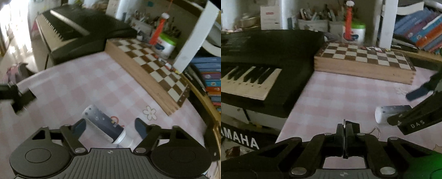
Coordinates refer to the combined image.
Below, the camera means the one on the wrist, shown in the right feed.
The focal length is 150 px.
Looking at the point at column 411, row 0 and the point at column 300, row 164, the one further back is the point at column 411, row 0.
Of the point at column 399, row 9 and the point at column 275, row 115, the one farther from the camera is the point at column 399, row 9.
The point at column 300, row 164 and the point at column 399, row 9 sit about 55 cm from each other.
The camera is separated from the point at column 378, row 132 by 26 cm.
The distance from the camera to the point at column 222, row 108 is 98 cm.
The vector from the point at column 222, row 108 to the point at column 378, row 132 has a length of 121 cm.
